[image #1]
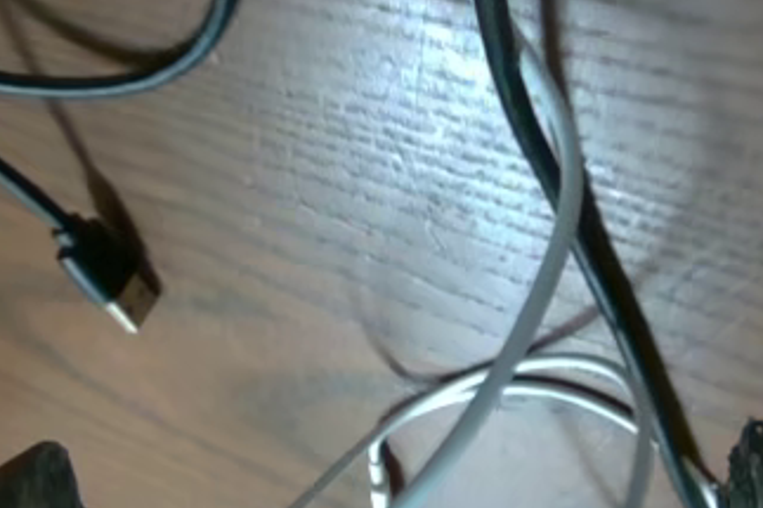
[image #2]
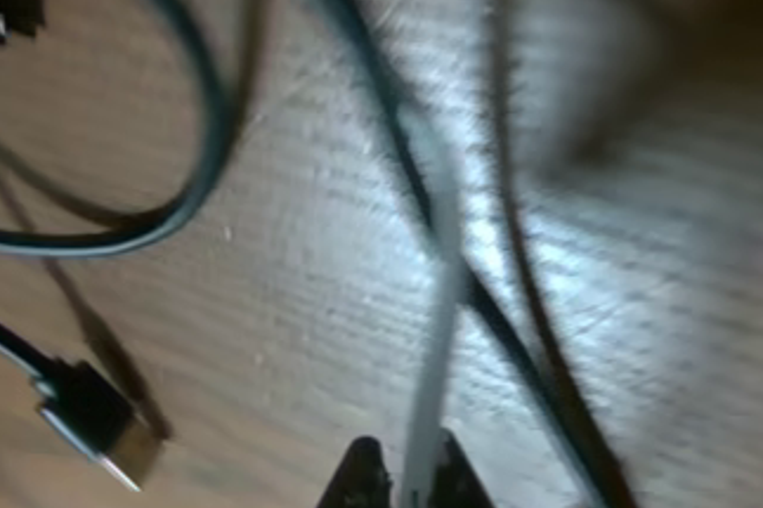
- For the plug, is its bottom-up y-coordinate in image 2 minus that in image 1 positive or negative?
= negative
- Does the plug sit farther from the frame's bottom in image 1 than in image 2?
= yes
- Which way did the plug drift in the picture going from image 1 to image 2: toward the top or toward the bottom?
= toward the bottom
